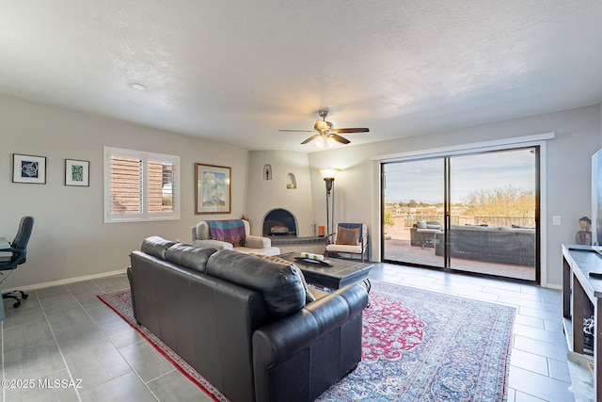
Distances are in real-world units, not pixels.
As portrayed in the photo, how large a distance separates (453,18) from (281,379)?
2557mm

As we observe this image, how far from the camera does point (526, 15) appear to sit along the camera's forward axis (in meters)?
1.83

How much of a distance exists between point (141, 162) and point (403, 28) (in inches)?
179

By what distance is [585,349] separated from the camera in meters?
1.94

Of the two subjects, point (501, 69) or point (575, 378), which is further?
point (501, 69)

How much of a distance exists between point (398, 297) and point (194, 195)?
4213mm

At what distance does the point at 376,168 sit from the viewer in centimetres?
558

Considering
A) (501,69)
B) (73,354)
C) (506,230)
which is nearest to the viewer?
(73,354)

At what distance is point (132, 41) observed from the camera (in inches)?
85.8

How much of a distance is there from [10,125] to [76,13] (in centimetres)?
279

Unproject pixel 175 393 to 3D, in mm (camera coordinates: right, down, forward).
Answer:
(-803, 1233, 1680)

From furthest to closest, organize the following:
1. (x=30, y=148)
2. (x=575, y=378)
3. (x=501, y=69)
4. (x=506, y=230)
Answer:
(x=506, y=230), (x=30, y=148), (x=501, y=69), (x=575, y=378)

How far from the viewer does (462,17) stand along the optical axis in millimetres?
1858

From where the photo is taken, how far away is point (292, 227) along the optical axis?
661cm

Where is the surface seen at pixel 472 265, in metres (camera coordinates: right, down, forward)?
(3.00, 1.12, 4.59)

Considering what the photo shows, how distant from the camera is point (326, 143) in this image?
3836 mm

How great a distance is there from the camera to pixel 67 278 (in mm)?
3941

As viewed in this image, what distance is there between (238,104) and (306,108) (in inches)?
35.9

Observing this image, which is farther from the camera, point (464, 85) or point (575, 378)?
point (464, 85)

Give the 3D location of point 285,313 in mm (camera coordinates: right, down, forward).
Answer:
(-83, 601, 1412)

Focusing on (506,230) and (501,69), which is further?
(506,230)

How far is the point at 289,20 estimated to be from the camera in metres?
1.92

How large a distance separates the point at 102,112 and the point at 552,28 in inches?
207
